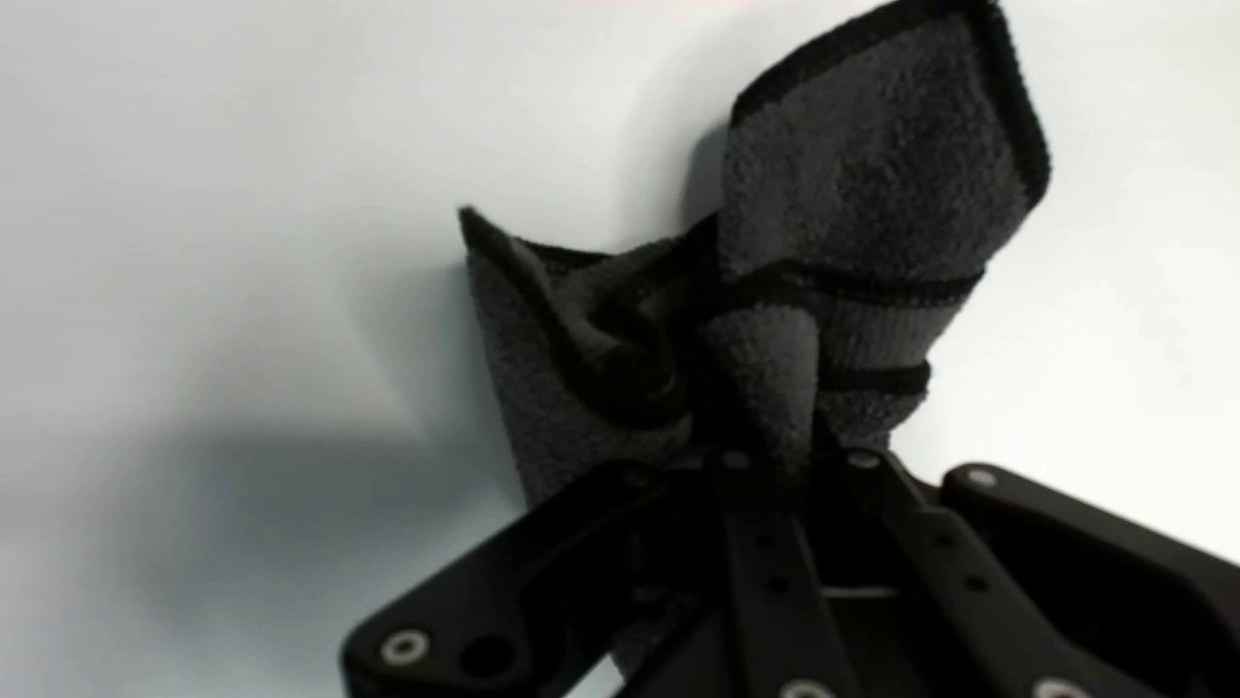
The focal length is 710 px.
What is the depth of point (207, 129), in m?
0.160
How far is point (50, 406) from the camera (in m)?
0.166
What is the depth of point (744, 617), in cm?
8.1
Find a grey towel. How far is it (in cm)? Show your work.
Pixel: (798, 299)
Endpoints: (489, 358), (1050, 169)
Apparent size = sqrt((1050 - 489)**2 + (358 - 169)**2) = 592 px
Real size ~ 11.7 cm
Depth = focal length * real size / apparent size = 710 * 11.7 / 592 = 14.0 cm
